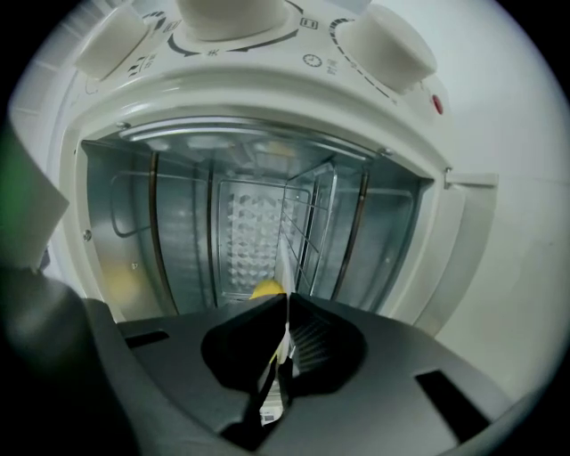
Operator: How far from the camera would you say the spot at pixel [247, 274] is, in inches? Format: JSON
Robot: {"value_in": 12.1}
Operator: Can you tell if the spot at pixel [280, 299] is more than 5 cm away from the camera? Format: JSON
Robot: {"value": true}
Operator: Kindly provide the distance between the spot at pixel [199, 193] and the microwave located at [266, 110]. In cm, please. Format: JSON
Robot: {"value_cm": 21.3}
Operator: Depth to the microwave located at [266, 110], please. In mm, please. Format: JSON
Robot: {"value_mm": 37}
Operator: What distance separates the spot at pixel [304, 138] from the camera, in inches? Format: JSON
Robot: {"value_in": 2.7}
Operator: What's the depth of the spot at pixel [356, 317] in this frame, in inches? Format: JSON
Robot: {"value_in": 2.4}
